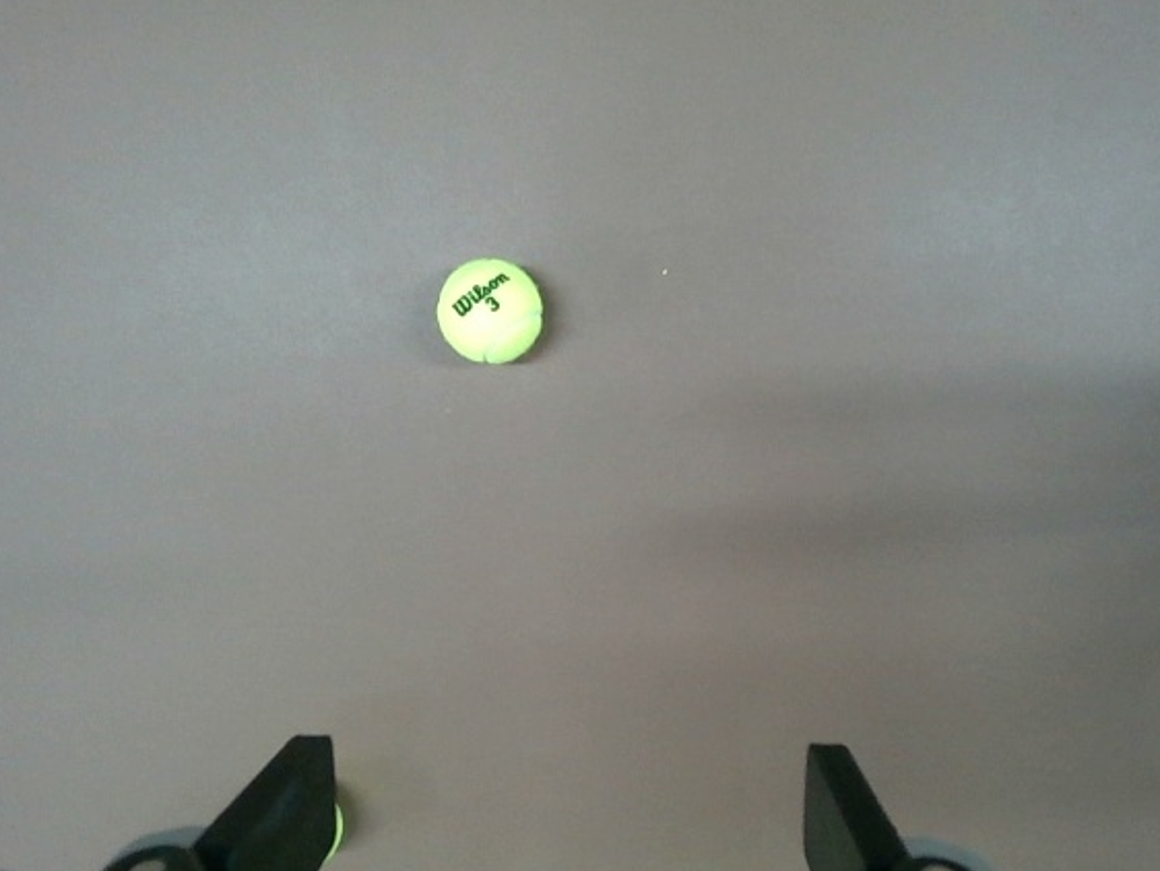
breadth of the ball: 7.0 centimetres.
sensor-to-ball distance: 50.6 centimetres.
